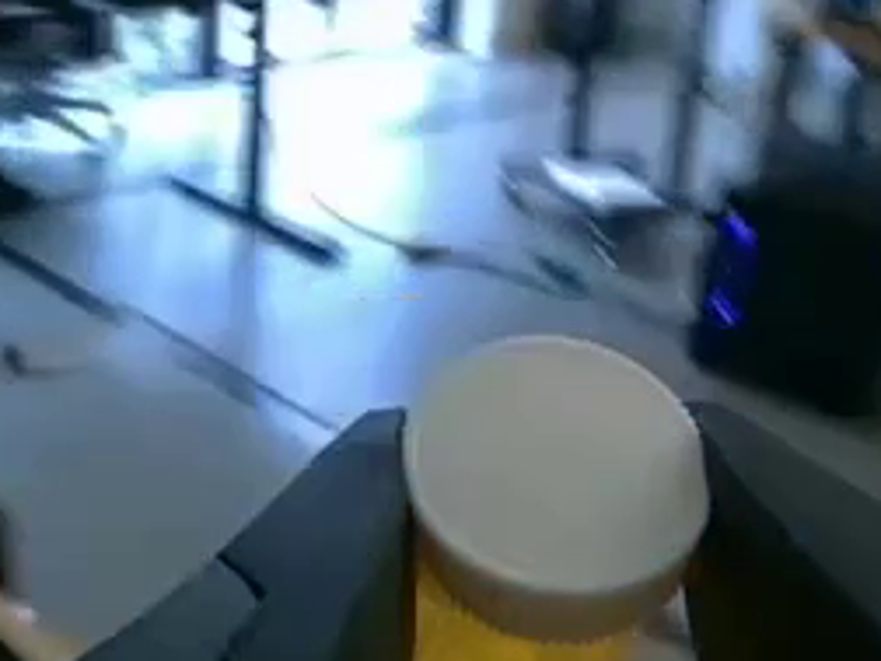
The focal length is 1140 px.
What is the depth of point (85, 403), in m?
2.396
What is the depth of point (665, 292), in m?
3.255
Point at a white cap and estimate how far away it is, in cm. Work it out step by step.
Pixel: (550, 445)
Edge pixels: (539, 339), (574, 637)
Apparent size = sqrt((574 - 539)**2 + (637 - 339)**2) = 300 px
True size ~ 2.6 cm
Depth = focal length * true size / apparent size = 1140 * 2.6 / 300 = 9.9 cm
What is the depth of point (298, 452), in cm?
231.2
